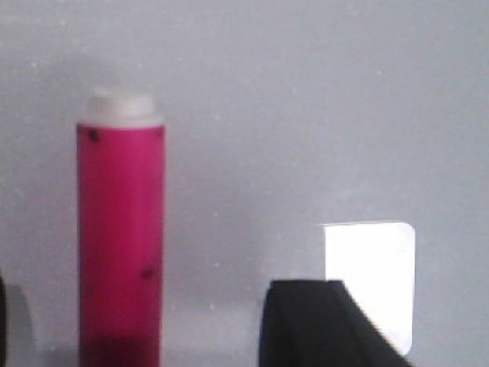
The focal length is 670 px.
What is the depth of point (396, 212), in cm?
13.5
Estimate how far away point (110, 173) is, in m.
0.11
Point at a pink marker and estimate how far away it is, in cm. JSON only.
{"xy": [121, 134], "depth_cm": 11.3}
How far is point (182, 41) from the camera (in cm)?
12.5
